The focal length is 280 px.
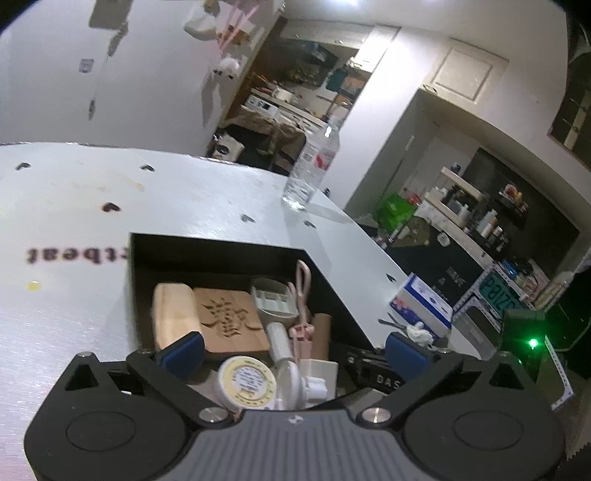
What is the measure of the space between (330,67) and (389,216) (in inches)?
74.44

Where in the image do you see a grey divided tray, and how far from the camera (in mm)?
[275,300], 299 mm

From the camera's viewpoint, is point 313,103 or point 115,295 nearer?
point 115,295

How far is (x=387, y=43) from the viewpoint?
4.776 ft

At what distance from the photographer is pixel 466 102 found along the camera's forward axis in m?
1.134

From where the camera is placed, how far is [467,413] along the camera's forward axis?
5.3 cm

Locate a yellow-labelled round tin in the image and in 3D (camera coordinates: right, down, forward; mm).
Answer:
(246, 381), at (-38, 89, 207)

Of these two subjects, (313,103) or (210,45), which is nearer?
(210,45)

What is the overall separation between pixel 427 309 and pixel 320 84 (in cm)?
297.8

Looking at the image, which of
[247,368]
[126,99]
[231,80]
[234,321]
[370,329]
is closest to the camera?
[247,368]

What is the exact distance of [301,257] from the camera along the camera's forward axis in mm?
315

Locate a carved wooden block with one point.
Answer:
(229,318)

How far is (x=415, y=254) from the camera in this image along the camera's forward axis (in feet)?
5.227

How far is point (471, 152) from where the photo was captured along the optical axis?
153.9cm

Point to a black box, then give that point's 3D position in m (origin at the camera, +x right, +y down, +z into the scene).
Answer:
(222, 245), at (-0.070, -0.023, 0.258)

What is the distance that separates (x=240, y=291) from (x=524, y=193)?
1852mm

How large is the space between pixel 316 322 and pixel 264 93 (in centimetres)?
298.5

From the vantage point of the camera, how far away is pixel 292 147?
1236 millimetres

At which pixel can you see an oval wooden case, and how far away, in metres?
(174, 318), 0.211 metres

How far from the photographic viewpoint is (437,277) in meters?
1.465

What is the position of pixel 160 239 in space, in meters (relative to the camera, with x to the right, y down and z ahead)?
(-0.116, -0.026, 0.218)

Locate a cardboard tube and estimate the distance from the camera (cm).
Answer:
(321, 333), 25.2 cm

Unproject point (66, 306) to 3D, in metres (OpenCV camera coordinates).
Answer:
(-0.203, 0.032, 0.182)
